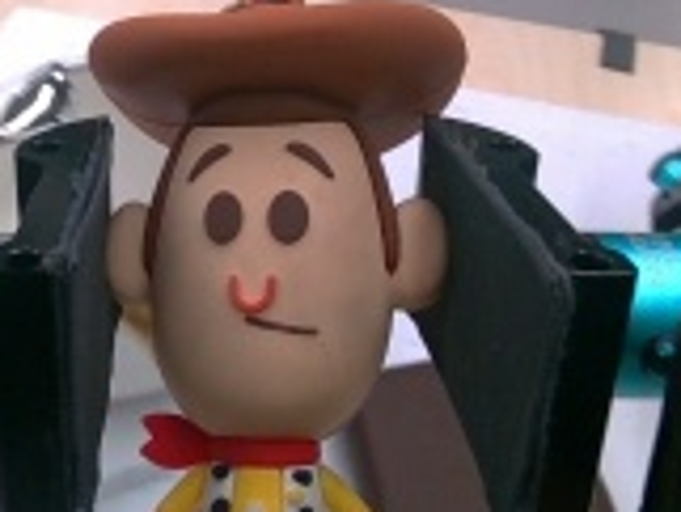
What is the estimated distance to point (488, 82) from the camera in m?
0.589

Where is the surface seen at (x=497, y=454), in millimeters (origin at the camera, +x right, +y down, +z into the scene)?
(15, 19, 95)

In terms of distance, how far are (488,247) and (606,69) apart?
55.5 centimetres

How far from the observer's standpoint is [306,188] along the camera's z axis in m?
0.094

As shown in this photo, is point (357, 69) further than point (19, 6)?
No

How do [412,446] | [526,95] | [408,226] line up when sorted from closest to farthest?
[408,226], [412,446], [526,95]

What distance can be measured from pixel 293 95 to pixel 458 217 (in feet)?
0.072

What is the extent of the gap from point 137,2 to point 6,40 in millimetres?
109

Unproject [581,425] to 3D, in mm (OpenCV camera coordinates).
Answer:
(21, 15, 88)

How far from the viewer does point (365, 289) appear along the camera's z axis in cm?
9.5

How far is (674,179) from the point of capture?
390 mm

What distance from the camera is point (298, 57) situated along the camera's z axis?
0.092 meters

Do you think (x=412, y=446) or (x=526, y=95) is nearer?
(x=412, y=446)

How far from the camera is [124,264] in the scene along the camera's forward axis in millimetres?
97

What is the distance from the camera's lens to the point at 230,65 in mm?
91

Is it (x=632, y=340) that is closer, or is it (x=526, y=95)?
(x=632, y=340)

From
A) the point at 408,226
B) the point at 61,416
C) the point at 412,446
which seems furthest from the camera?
the point at 412,446

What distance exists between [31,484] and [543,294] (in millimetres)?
49

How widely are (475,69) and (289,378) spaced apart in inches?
20.89

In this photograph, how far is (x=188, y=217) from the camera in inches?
3.70

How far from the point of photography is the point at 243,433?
0.094 m

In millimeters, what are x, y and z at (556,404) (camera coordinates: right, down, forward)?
(18, 13, 87)

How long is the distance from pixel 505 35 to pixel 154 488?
405 millimetres
